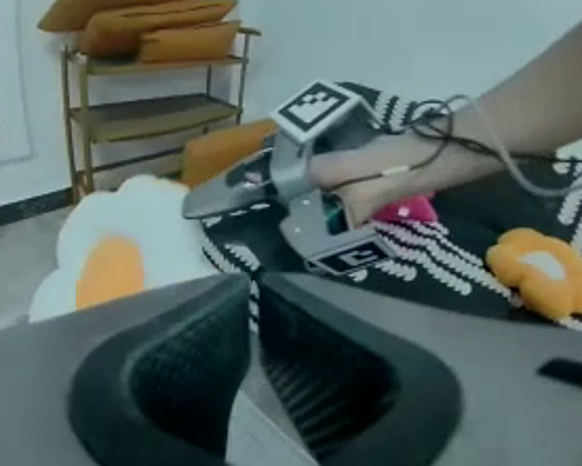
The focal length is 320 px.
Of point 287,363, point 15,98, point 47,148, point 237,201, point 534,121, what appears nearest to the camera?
point 287,363

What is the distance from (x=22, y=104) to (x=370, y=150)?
4.003ft

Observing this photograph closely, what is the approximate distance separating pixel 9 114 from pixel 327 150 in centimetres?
120.0

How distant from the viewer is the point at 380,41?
982mm

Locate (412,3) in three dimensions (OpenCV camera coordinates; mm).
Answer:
(442, -729, 854)

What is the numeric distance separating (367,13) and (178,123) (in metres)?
0.828

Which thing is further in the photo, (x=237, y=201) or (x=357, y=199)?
(x=237, y=201)

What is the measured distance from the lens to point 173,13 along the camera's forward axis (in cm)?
78.8

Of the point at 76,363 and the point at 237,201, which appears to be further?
the point at 237,201

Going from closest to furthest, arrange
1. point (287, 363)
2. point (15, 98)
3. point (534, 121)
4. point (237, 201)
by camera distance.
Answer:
point (287, 363), point (534, 121), point (237, 201), point (15, 98)

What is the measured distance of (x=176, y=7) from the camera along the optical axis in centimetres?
79.2

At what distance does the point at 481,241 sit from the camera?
90.8cm

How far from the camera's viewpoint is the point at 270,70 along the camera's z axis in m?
1.305

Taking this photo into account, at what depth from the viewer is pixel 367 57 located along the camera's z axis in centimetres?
103.9

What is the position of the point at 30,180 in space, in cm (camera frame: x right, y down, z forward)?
(-102.2, -13.3, 102.4)

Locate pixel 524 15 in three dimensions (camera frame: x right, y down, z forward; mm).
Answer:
(730, -567, 699)

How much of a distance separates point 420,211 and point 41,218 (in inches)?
54.62

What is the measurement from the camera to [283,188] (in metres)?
0.251

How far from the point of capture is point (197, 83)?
1.326 meters

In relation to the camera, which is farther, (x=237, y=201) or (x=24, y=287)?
(x=24, y=287)

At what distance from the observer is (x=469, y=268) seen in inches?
31.38

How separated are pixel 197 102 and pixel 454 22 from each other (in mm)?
1077

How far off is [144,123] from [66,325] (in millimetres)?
1134
